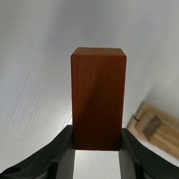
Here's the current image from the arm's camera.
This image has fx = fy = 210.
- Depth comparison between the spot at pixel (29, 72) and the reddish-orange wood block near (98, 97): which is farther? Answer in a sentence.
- Between the spot at pixel (29, 72) and the reddish-orange wood block near (98, 97), the object deeper in the scene is the spot at pixel (29, 72).
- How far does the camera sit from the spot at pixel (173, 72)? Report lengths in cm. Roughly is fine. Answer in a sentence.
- The spot at pixel (173, 72) appears at a camera distance of 29 centimeters.
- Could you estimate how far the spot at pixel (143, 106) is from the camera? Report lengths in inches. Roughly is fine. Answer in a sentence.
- Seen from the camera, the spot at pixel (143, 106) lies at a depth of 11 inches.
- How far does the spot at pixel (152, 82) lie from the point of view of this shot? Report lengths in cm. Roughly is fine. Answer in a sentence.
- The spot at pixel (152, 82) lies at roughly 30 centimeters from the camera.
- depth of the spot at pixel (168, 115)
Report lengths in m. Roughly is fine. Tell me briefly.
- The depth of the spot at pixel (168, 115) is 0.30 meters.
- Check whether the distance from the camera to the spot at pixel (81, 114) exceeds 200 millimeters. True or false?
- False
